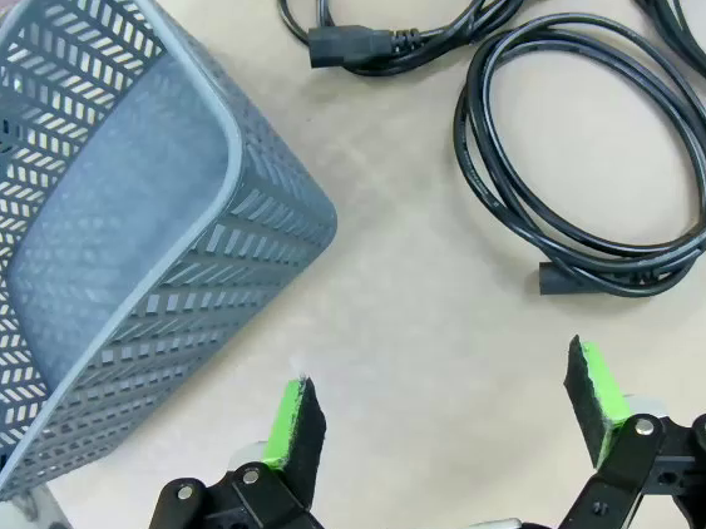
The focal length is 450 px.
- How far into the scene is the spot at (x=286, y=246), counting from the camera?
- About 8.2 inches.
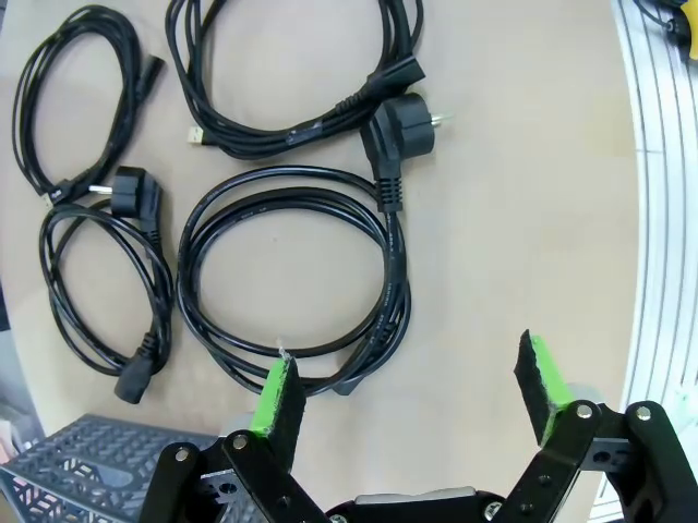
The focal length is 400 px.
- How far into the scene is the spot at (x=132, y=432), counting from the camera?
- About 11.7 inches.
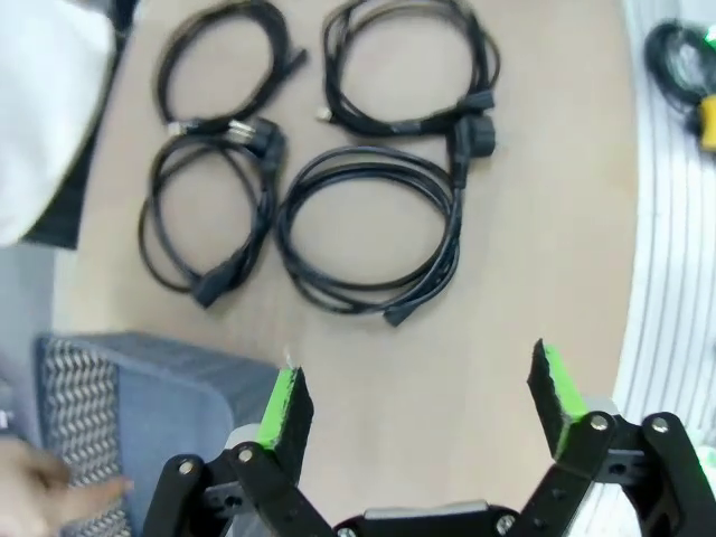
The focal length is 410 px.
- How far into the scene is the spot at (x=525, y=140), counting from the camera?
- About 13.1 inches.
